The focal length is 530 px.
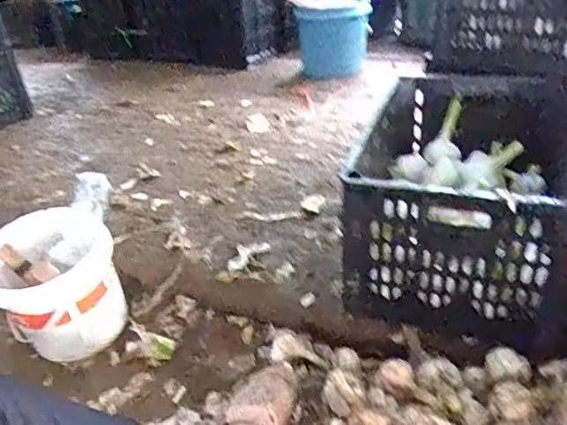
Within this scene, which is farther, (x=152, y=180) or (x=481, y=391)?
(x=152, y=180)

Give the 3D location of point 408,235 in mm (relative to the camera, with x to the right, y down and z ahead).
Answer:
(164, 31, 697)

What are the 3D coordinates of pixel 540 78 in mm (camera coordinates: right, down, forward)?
(453, -236, 949)

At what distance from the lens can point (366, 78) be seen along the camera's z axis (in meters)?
1.77

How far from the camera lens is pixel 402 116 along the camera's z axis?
1.02m

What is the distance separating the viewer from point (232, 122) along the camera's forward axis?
1.57 m

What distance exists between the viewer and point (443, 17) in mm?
1082

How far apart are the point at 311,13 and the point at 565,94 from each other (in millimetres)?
991

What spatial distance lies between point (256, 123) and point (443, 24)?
641 millimetres

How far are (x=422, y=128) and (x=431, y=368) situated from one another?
524 millimetres

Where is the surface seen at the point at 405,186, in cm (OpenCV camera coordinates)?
(15.0, -3.2, 65.7)

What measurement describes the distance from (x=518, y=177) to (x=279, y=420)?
56.6 cm

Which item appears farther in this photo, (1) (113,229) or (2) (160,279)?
(1) (113,229)

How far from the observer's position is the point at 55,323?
31.15 inches

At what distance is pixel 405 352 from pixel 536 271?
0.22 metres

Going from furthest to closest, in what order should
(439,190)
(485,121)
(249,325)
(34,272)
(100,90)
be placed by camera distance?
(100,90), (485,121), (249,325), (34,272), (439,190)

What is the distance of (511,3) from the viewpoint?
39.41 inches

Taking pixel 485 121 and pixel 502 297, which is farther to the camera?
pixel 485 121

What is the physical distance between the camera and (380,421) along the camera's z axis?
25.53 inches

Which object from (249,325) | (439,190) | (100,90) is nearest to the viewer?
(439,190)

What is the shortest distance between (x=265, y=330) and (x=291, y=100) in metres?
0.92

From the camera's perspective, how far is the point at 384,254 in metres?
0.72

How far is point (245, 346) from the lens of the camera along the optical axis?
34.61 inches
